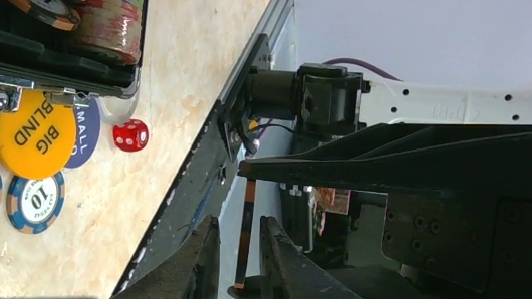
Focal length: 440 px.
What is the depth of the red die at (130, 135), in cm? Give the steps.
True size ≈ 2.4 cm
Opposite edges: (114, 142), (147, 130)
Size in the image = √((147 - 114)² + (142 - 130)²) = 35 px
Distance = focal length · true size / size in the image = 440 · 2.4 / 35 = 30.2 cm
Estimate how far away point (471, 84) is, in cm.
78.4
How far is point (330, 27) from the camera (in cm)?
80.3
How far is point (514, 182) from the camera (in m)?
0.127
